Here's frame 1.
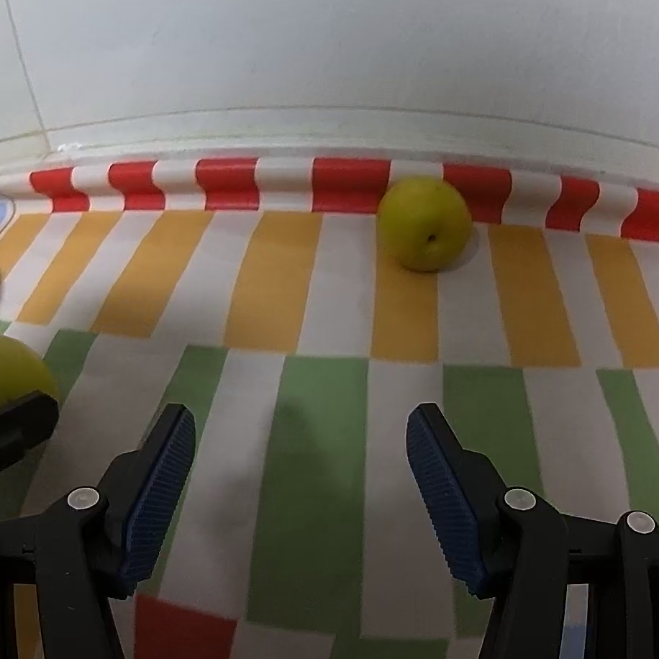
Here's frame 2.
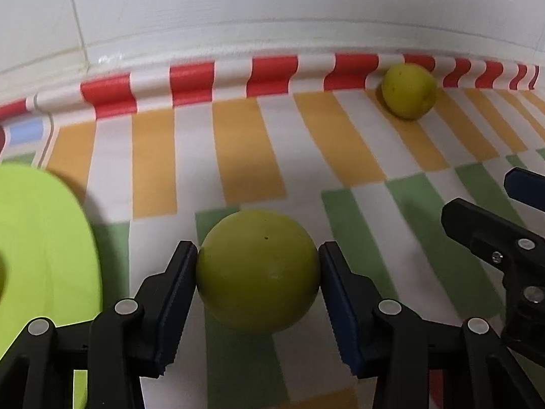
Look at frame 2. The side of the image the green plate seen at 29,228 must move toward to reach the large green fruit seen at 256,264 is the right.
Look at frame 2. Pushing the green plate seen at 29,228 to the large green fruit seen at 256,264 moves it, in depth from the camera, closer
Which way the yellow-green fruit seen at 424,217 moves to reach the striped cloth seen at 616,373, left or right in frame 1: right.
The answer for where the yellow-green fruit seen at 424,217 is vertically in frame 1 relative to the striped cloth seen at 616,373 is up.
